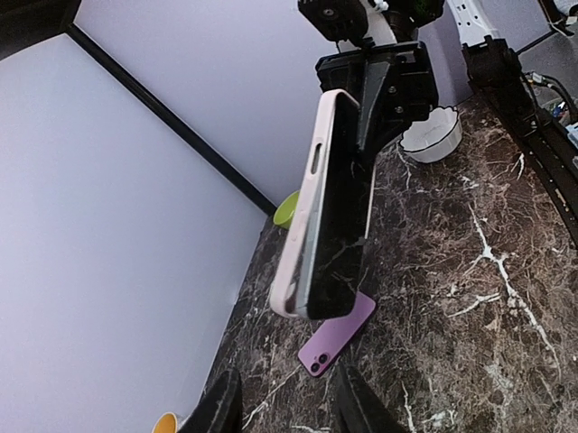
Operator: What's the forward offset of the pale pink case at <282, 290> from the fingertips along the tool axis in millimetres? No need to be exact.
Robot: 82mm
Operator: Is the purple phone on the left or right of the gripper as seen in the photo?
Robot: right
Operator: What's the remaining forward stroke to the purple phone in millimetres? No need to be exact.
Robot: 261mm
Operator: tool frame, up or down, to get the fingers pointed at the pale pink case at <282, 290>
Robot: down
